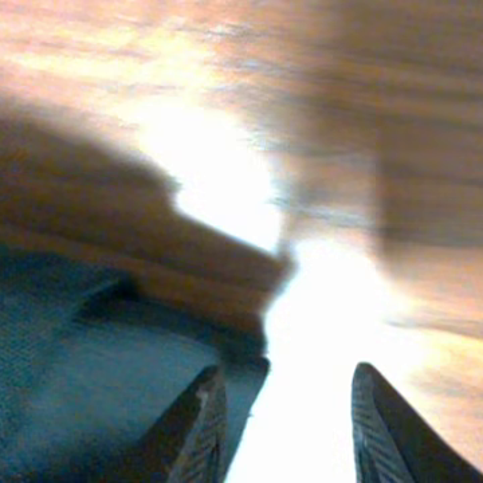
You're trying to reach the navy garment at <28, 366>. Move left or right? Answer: left
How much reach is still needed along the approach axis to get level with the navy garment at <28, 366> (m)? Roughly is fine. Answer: 0.02
